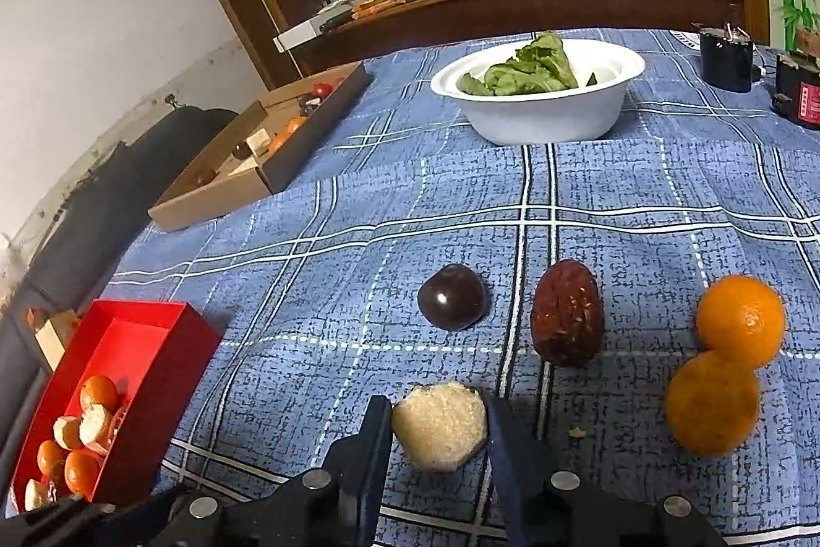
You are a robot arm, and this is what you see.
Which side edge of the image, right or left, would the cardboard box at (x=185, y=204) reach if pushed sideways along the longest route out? right
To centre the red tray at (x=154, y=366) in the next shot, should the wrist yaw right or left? left
